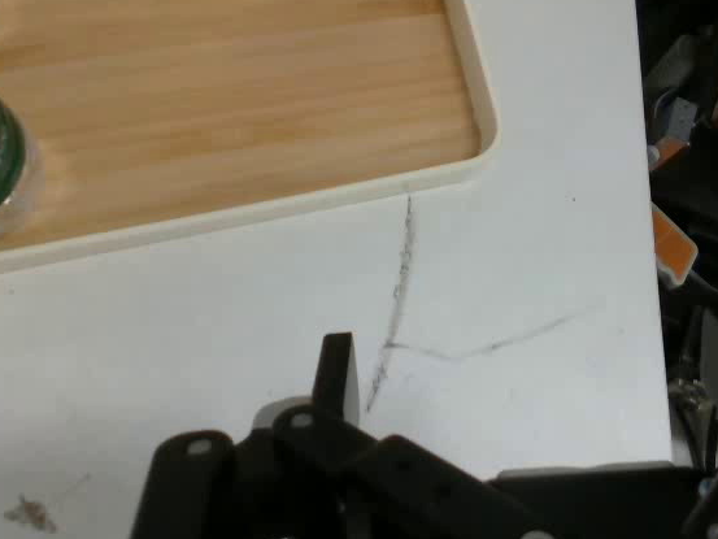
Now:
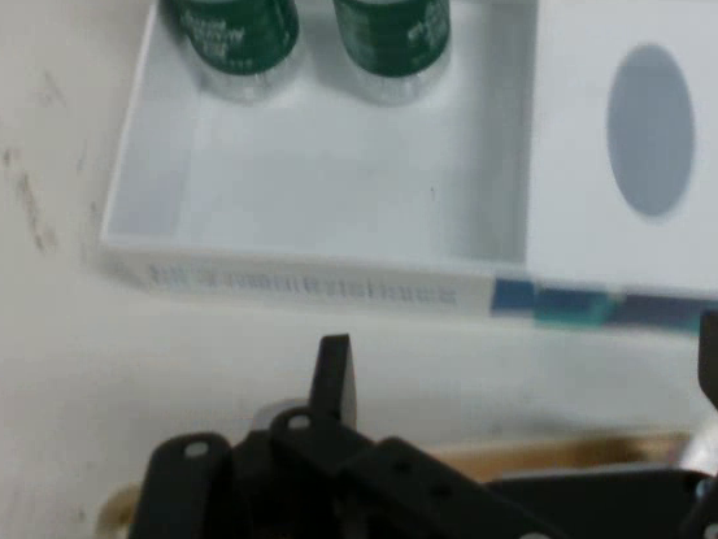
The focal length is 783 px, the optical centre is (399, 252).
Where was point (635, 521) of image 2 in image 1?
on the gripper
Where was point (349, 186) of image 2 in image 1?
out of view
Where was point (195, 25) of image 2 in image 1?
out of view
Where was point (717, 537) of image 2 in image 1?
on the gripper
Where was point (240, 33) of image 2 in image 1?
out of view
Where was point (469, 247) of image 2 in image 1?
out of view
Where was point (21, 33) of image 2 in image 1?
out of view
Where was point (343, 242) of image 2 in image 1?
out of view
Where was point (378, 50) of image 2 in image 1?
out of view
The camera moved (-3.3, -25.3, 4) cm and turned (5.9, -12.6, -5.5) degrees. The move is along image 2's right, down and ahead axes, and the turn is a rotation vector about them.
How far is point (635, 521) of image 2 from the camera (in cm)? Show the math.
In image 1: it moves with the camera, so can't triangulate
Estimated depth: about 10.6 cm
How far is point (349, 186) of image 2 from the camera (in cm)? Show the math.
In image 1: out of view, so can't triangulate
Estimated depth: about 44.4 cm
